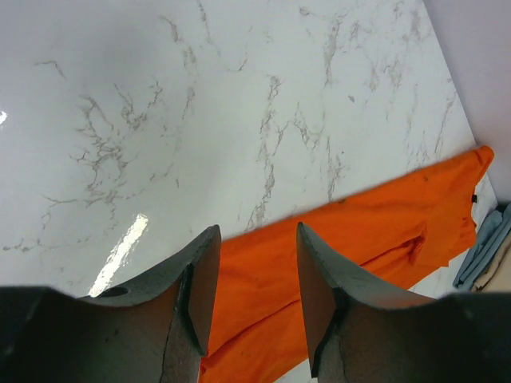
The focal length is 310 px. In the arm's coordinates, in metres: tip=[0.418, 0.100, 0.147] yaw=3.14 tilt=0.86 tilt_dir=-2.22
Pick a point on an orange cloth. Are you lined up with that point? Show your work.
Orange cloth: at (402, 229)
Where the gripper would land, going straight down: (164, 185)
Gap right in the picture ~ 0.346 m
Gap up in the picture ~ -0.109 m
Picture right, in the arm's axes = (cos(yaw), sin(yaw)) = (cos(3.14), sin(3.14)) = (-1.000, 0.002)
Picture up, in the arm's axes = (-sin(yaw), cos(yaw)) = (-0.002, -1.000)
Move = gap right * picture right + gap up * picture up = 0.346 * (-1.000, 0.002) + (-0.109) * (-0.002, -1.000) = (-0.346, 0.110) m
Target = tip + move = (0.418, 0.100) + (-0.346, 0.110) = (0.072, 0.210) m
Distance to move = sqrt((-0.346)**2 + 0.110**2) = 0.363 m
Lined up (within 0.02 m)? 0.363 >= 0.02, so no
